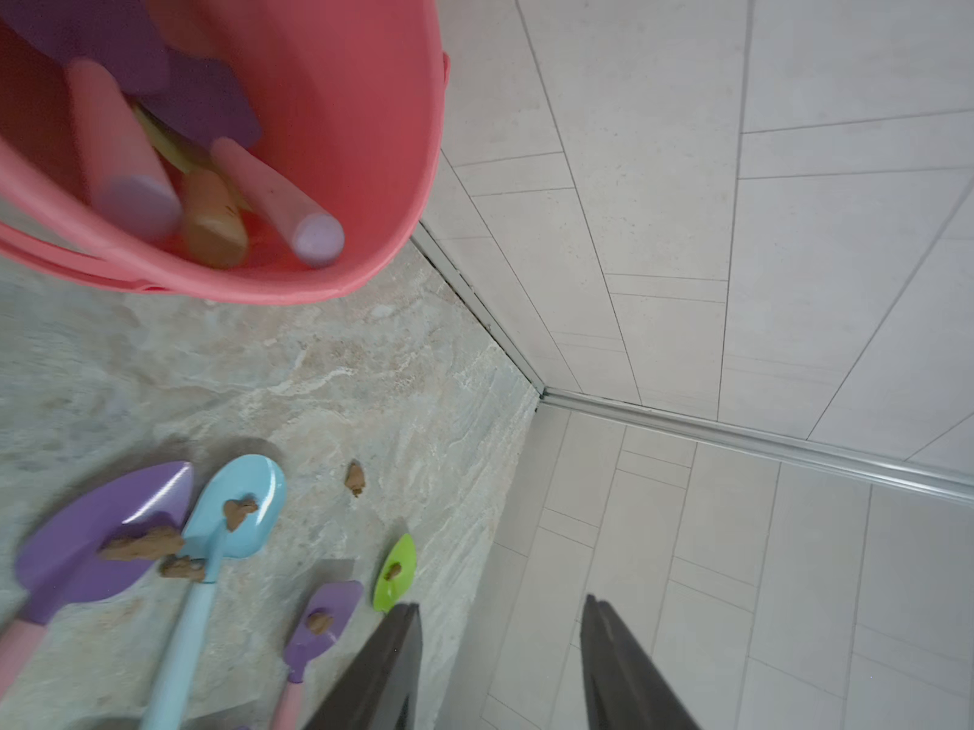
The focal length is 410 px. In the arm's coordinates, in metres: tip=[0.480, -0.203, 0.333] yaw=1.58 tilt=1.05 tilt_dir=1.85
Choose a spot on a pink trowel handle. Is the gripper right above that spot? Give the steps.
Pink trowel handle: pixel (307, 226)
Spot straight below the gripper: (69, 411)
Offset right in the picture ≈ 0.053 m
Offset up in the picture ≈ 0.094 m
Picture right, in the arm's axes = (cos(yaw), sin(yaw)) = (cos(1.58), sin(1.58)) = (-0.009, 1.000)
Picture up, in the arm's axes = (-sin(yaw), cos(yaw)) = (-1.000, -0.009)
Move = offset right * picture right + offset up * picture up = 0.053 * (-0.009, 1.000) + 0.094 * (-1.000, -0.009) = (-0.094, 0.052) m
Goal = tip + move = (0.480, -0.203) + (-0.094, 0.052) = (0.386, -0.151) m
Length of the move = sqrt((-0.094)^2 + 0.052^2) = 0.107 m
Lined up (within 0.02 m)? 0.107 >= 0.02, so no
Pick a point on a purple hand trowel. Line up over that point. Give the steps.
Purple hand trowel: pixel (335, 599)
Spot straight below the gripper: (69, 411)
Offset right in the picture ≈ 0.163 m
Offset up in the picture ≈ -0.243 m
Picture right, in the arm's axes = (cos(yaw), sin(yaw)) = (cos(1.58), sin(1.58)) = (-0.009, 1.000)
Picture up, in the arm's axes = (-sin(yaw), cos(yaw)) = (-1.000, -0.009)
Move = offset right * picture right + offset up * picture up = 0.163 * (-0.009, 1.000) + (-0.243) * (-1.000, -0.009) = (0.242, 0.165) m
Goal = tip + move = (0.480, -0.203) + (0.242, 0.165) = (0.722, -0.038) m
Length of the move = sqrt(0.242^2 + 0.165^2) = 0.293 m
Lined up before moving (within 0.02 m)? 0.293 >= 0.02, so no
